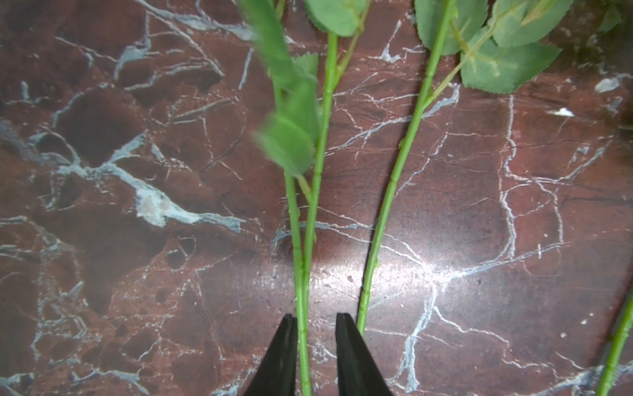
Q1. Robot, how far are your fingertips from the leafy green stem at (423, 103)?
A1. About 12.0 cm straight-line.

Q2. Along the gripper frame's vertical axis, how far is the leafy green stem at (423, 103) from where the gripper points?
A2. Go 7.5 cm up.

